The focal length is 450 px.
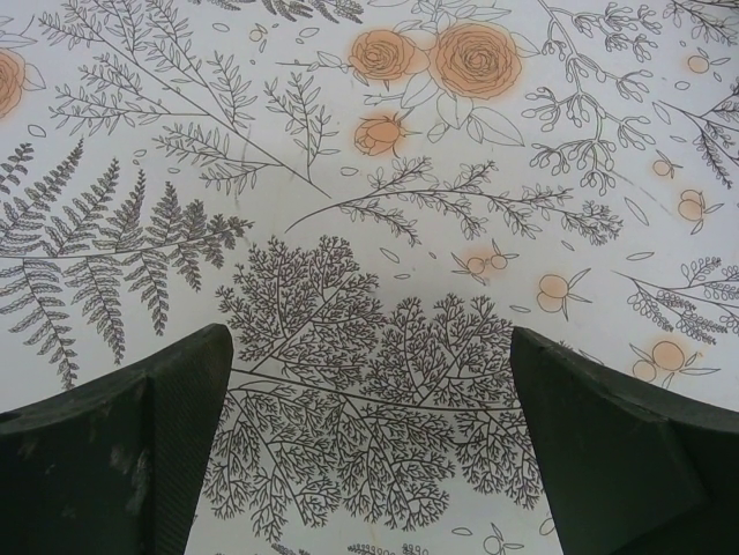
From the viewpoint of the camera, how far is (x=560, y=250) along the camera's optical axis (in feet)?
0.57

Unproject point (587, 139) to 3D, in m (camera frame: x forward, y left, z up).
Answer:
(0.186, -0.092, 0.058)

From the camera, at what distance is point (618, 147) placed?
18.5 cm

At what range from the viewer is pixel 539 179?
182mm

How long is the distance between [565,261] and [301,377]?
10.9 centimetres

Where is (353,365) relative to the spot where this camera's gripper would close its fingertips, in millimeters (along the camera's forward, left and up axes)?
(16, 5, -13)

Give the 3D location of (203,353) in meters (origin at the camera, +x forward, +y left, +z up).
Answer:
(0.126, 0.045, -0.021)

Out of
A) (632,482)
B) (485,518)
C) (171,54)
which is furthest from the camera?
(171,54)

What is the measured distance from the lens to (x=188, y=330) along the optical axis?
0.553 ft

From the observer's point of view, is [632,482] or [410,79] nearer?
[632,482]

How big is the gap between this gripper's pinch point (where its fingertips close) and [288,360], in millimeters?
36

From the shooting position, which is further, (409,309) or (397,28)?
(397,28)

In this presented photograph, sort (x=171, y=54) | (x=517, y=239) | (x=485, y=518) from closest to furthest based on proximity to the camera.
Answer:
1. (x=485, y=518)
2. (x=517, y=239)
3. (x=171, y=54)

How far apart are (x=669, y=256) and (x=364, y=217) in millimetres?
120

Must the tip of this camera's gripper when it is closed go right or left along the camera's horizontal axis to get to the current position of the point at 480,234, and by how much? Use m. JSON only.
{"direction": "right", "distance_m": 0.044}

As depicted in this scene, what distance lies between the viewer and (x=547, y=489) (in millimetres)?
117

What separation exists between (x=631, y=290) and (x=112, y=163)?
0.698 ft

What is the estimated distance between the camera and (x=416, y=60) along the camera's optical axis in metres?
0.20

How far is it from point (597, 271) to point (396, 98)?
107 millimetres

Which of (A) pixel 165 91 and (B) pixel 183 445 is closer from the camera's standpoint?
(B) pixel 183 445

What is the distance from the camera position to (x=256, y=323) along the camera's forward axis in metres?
0.17

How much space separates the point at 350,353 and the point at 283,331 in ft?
0.09

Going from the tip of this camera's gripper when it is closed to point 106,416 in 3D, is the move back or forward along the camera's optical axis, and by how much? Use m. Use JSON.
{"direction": "back", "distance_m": 0.068}

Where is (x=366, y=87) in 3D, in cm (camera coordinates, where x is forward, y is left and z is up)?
(19.3, -0.1, 8.2)

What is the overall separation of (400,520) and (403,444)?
25mm

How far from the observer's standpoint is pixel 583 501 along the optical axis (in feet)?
0.32

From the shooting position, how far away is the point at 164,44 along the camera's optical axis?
0.20 metres
